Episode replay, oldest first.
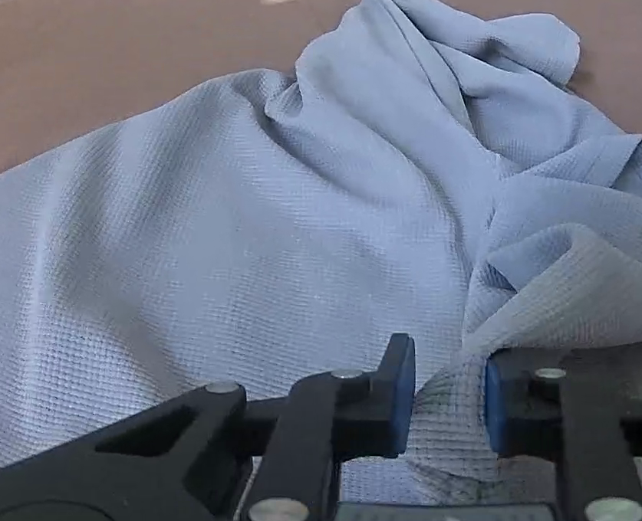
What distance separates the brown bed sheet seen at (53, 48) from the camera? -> 41.2 cm
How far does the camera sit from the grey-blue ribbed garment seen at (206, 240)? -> 26.7 cm
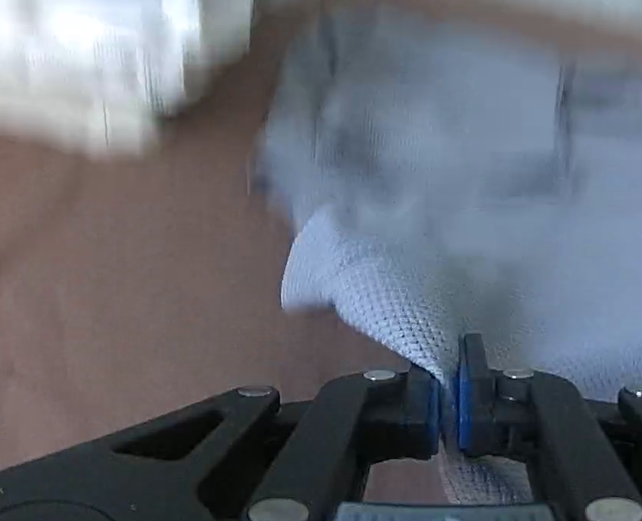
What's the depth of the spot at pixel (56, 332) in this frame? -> 26.4 cm
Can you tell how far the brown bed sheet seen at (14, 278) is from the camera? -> 28.3 cm
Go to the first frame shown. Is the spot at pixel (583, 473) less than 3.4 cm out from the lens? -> no
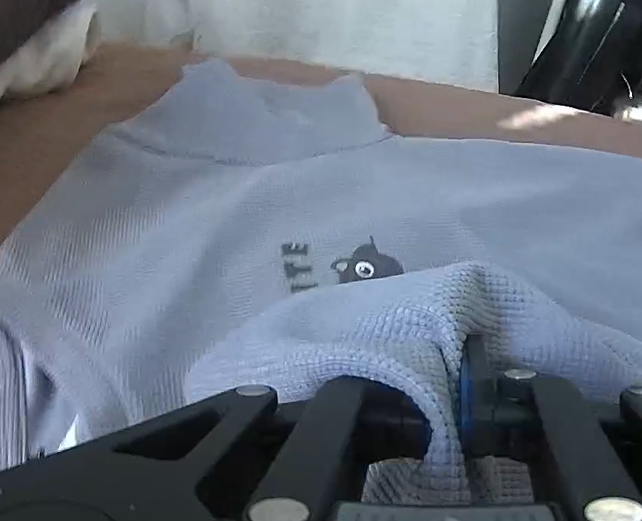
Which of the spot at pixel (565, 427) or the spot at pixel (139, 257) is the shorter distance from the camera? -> the spot at pixel (565, 427)
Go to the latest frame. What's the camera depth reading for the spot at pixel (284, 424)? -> 9.4 cm
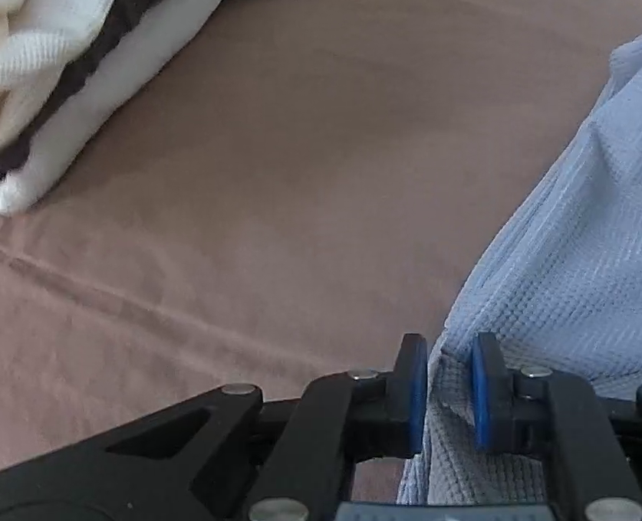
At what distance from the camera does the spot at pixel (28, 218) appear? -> 23.1 cm
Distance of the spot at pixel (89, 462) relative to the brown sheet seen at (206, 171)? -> 17.9 cm
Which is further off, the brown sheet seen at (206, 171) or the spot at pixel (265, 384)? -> the brown sheet seen at (206, 171)
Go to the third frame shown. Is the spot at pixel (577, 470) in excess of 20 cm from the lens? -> no
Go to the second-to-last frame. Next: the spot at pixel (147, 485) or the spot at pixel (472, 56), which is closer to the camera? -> the spot at pixel (147, 485)
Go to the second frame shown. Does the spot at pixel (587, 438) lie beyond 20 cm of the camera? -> no
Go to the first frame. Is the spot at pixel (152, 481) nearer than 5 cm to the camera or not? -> no
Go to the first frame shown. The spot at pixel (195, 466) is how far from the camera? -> 7.7 cm
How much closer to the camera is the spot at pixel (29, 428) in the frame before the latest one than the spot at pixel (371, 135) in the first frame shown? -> 10.2 cm
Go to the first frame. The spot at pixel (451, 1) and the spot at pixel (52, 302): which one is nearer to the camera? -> the spot at pixel (52, 302)
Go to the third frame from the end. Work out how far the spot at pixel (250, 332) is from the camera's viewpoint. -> 27.5 cm
